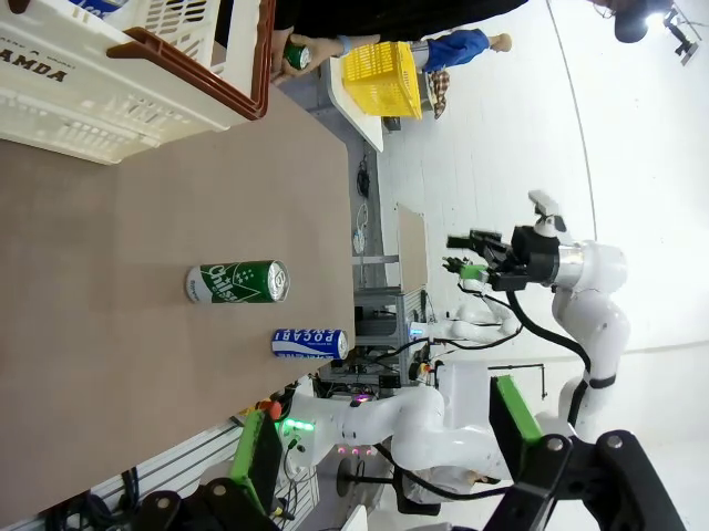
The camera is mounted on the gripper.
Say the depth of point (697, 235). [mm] about 3244 mm
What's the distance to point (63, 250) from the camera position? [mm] about 322 mm
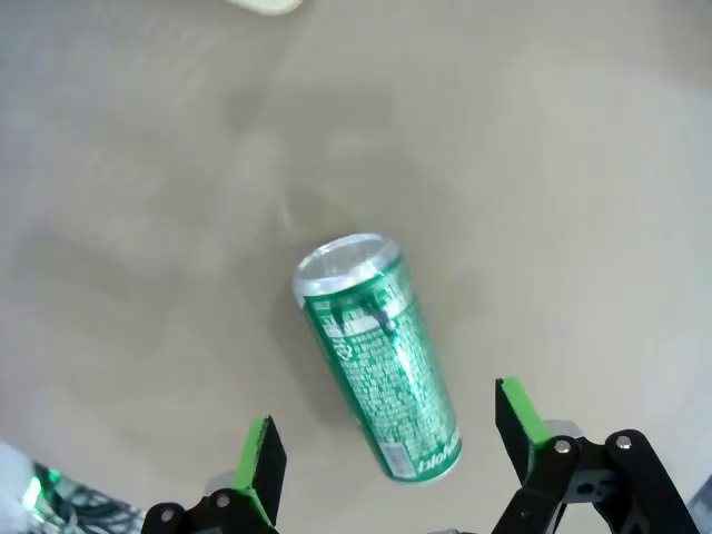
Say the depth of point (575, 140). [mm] about 208 mm
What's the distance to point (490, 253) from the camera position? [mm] about 222 mm
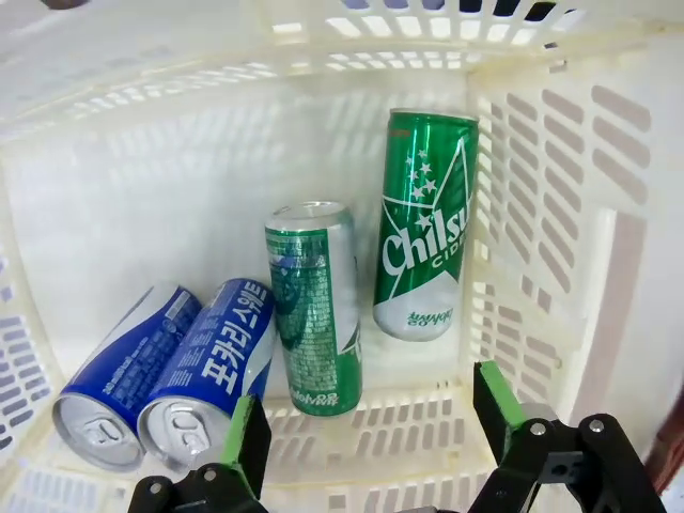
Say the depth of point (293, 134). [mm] about 231 mm
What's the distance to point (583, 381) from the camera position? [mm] about 134 mm
